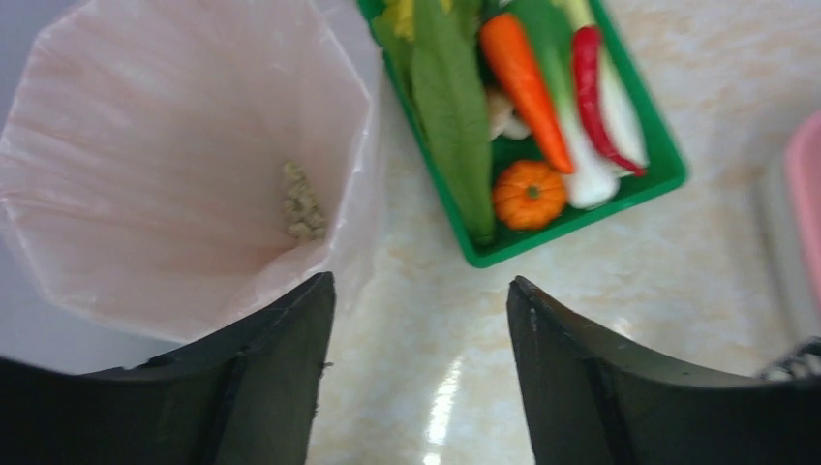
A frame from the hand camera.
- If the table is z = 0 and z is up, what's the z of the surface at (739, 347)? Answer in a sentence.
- It's 0.0 cm up.
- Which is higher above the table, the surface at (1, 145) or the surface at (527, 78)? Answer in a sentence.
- It's the surface at (1, 145).
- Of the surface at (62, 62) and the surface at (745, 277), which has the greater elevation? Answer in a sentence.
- The surface at (62, 62) is higher.
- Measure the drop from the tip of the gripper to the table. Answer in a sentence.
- I'd estimate 35.0 cm.
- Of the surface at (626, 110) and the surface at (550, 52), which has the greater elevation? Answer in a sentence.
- The surface at (550, 52) is higher.
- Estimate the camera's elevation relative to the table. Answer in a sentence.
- It's 49.9 cm up.
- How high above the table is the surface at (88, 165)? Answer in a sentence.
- It's 24.5 cm up.
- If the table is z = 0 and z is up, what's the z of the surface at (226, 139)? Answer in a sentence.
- Its height is 14.9 cm.
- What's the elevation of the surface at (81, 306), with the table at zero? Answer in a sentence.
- Its height is 29.1 cm.
